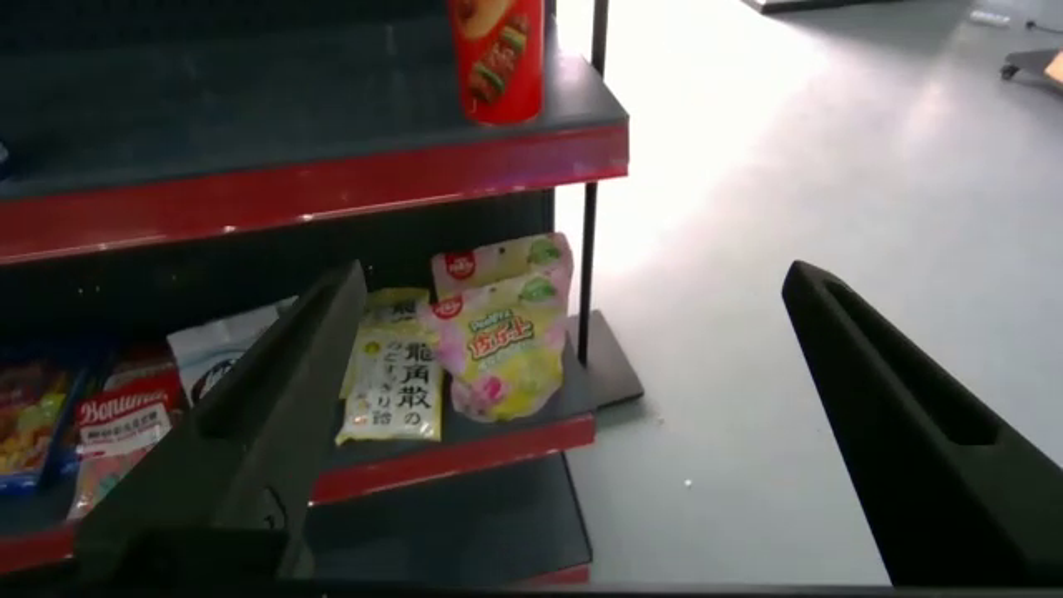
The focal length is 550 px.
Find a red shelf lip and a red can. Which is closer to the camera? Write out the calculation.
Red shelf lip: pixel (63, 225), depth ≈ 36.8 cm
Red can: pixel (507, 105), depth ≈ 40.6 cm
Comparison: 36.8 < 40.6
Answer: red shelf lip
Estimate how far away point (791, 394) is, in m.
1.372
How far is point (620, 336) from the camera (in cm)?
147.7
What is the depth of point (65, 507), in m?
0.644
